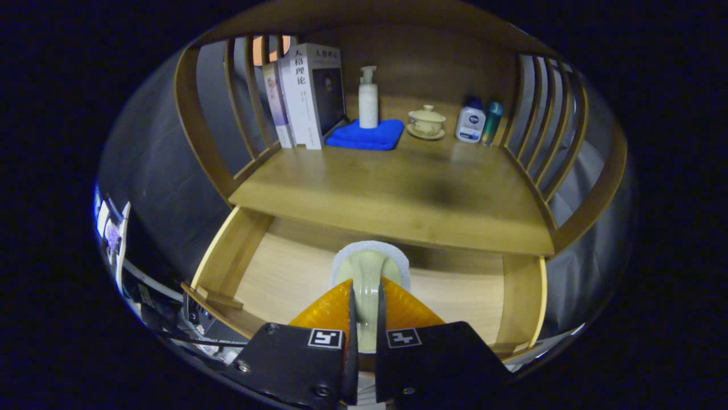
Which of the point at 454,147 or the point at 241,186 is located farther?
the point at 454,147

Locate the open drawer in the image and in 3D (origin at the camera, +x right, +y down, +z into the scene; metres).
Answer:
(244, 256), at (-0.227, 0.102, 0.266)

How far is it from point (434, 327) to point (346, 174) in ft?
0.817

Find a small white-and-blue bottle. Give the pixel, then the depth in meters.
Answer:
[471, 123], 0.313 meters

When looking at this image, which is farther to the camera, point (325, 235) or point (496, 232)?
point (325, 235)

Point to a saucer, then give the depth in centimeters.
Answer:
[421, 136], 34.9 centimeters

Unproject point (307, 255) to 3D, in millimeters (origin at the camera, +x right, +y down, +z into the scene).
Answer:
(-105, 94, 291)

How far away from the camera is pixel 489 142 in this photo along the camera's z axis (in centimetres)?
34.4

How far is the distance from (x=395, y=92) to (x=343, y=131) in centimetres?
17.3

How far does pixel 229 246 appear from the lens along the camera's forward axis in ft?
0.750

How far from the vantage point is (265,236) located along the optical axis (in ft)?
1.052

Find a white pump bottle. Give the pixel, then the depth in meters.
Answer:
(368, 100), 0.338 meters

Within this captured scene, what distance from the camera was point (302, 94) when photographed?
0.244 metres

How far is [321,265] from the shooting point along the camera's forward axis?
278 millimetres

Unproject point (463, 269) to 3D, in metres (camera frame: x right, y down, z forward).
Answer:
(0.155, 0.116, 0.258)

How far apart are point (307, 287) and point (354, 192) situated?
0.602 feet

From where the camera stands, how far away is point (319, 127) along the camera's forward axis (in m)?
0.306

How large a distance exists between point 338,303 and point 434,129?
38.0cm

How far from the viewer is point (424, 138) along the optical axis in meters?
0.351

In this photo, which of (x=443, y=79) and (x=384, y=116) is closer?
(x=443, y=79)

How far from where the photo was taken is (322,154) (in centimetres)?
32.3

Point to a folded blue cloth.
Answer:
(364,136)
